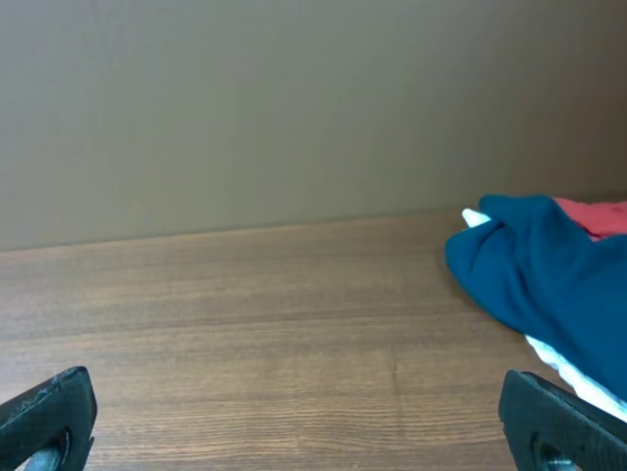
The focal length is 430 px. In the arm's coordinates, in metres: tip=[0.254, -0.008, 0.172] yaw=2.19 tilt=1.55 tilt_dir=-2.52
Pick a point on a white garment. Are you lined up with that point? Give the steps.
White garment: pixel (585, 385)
Going straight down, the gripper lands: below the image
Offset right in the image ≈ 0.189 m
Offset up in the image ≈ 0.161 m
Image right, in the arm's axes = (cos(yaw), sin(yaw)) = (cos(2.19), sin(2.19)) = (-0.580, 0.814)
Image up, in the arm's axes = (-sin(yaw), cos(yaw)) = (-0.814, -0.580)
Move = offset right · image right + offset up · image up = 0.189 · (-0.580, 0.814) + 0.161 · (-0.814, -0.580) = (-0.241, 0.060) m
New position = tip + move = (0.254, -0.008) + (-0.241, 0.060) = (0.013, 0.052) m
Length of the move = √((-0.241)² + 0.060²) = 0.248 m
Lined up (within 0.02 m)? 0.248 ≥ 0.02, so no
